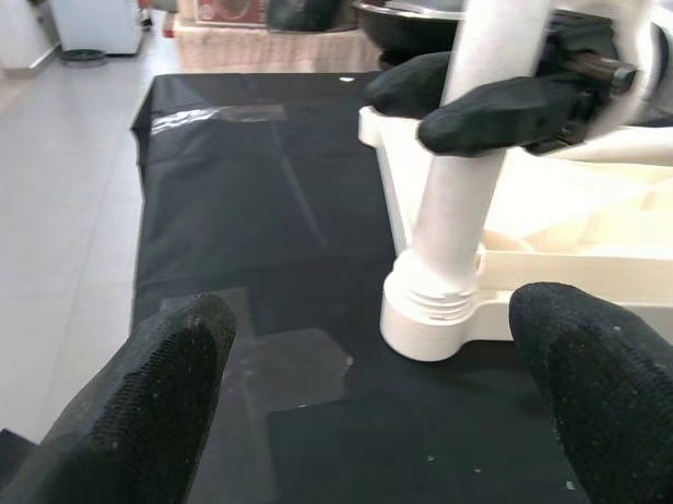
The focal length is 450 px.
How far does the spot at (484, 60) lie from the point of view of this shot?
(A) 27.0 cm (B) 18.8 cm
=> B
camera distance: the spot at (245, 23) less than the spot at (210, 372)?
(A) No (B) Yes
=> A
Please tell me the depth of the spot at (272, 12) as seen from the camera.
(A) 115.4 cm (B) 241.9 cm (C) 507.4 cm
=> A
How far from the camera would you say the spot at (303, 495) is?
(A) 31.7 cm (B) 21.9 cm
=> B
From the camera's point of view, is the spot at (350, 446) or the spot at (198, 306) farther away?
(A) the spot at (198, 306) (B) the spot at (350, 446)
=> B
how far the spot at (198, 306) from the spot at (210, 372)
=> 1.3 cm.
